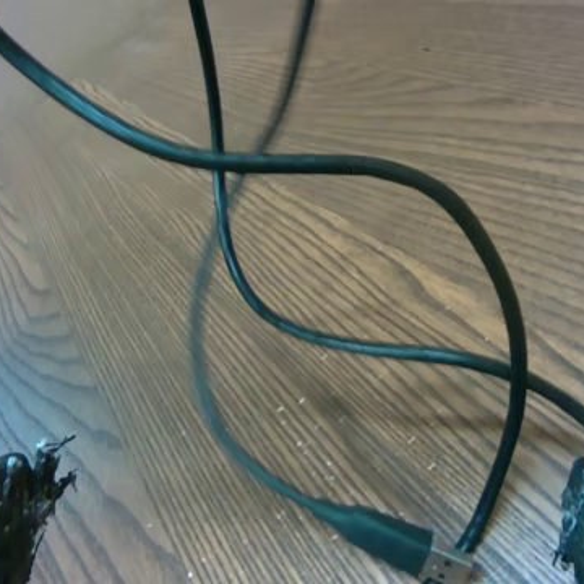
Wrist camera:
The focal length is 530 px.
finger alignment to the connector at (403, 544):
Right 0.030 m, then down 0.074 m.
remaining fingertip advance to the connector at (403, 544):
0.048 m.
